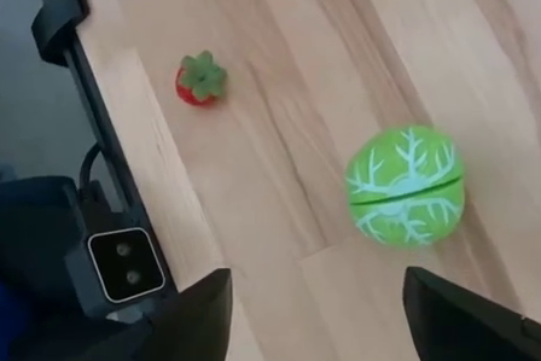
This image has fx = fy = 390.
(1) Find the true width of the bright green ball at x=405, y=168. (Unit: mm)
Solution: 45mm
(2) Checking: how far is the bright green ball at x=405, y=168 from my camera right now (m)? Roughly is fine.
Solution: 0.15m
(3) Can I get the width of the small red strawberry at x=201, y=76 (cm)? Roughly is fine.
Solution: 3cm
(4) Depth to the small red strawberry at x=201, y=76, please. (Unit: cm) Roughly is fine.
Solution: 22cm
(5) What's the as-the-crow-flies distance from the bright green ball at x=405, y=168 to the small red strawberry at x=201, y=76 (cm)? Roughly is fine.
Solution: 13cm
